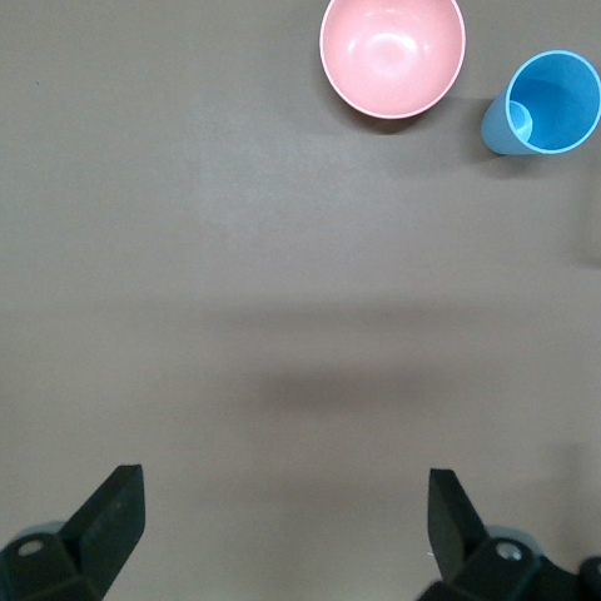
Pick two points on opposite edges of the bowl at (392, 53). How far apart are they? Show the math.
True size: about 13.2 cm
Opposite edges: (322, 59), (462, 59)
Size in the image = 462 - 322 = 140 px
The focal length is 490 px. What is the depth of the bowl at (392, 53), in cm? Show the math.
Distance = focal length * true size / size in the image = 490 * 13.2 / 140 = 46.2 cm
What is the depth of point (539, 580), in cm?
9.8
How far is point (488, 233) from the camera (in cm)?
52.8
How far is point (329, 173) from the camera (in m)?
0.517
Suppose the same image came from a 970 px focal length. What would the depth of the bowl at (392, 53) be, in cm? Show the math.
Distance = focal length * true size / size in the image = 970 * 13.2 / 140 = 91.5 cm
